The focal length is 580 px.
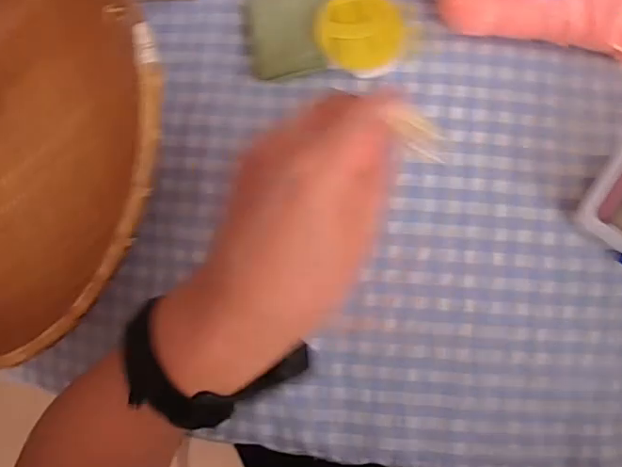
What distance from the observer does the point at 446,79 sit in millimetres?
371

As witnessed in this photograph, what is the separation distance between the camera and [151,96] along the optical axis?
33.2cm

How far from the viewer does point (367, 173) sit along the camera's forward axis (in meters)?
0.257

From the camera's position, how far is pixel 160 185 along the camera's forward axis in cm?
39.6

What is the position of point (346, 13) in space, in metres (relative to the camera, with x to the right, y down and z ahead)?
(0.020, -0.149, 0.373)

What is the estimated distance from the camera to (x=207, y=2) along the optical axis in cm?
40.8

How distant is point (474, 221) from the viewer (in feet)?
1.183

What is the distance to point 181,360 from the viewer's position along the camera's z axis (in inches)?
10.24

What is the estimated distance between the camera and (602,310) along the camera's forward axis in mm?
338

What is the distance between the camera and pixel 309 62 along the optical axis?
14.79 inches
